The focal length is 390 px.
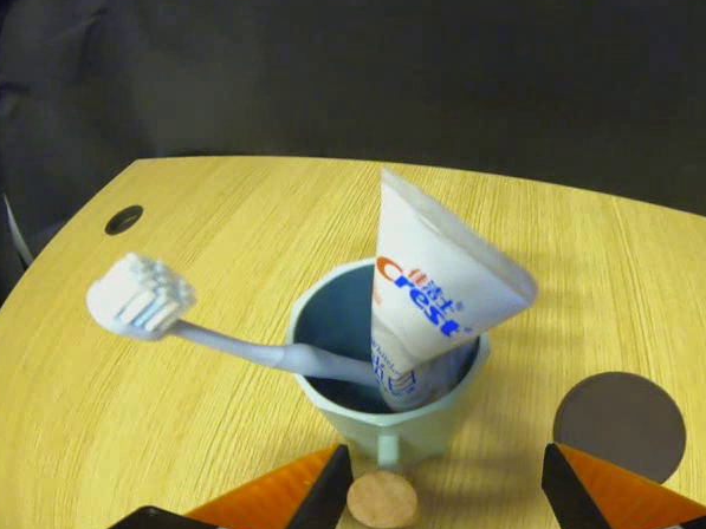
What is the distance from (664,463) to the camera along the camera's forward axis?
0.144 m

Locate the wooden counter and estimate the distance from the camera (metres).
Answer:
(181, 423), 0.235 metres

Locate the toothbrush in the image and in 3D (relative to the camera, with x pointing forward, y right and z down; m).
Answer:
(273, 356), at (0.125, -0.028, 0.035)

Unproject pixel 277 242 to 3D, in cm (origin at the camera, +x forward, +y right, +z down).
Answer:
(35.1, -7.2, -2.4)

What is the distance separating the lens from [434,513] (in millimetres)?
167

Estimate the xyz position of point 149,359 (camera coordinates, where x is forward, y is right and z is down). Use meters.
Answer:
(0.278, -0.177, 0.084)

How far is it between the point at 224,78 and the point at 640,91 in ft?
1.328

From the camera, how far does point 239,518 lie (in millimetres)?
83

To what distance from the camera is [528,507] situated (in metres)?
0.156

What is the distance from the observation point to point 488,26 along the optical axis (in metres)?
0.228

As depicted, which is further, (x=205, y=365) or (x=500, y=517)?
(x=205, y=365)

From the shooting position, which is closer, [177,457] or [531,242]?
[177,457]

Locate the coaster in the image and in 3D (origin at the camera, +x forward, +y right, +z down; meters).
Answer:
(619,425), at (0.173, 0.162, 0.116)

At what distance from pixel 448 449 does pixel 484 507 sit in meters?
0.047

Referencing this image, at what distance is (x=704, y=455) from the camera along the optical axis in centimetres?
13.6

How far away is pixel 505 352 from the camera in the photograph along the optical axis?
0.758 feet

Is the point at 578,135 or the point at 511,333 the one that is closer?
the point at 511,333

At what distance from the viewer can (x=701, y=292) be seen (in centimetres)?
22.5

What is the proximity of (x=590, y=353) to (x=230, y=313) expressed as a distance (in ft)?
0.911

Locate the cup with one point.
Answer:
(389, 407)

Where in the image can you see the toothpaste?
[432,291]

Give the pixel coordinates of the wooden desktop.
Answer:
(75,410)

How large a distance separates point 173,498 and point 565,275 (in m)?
0.356
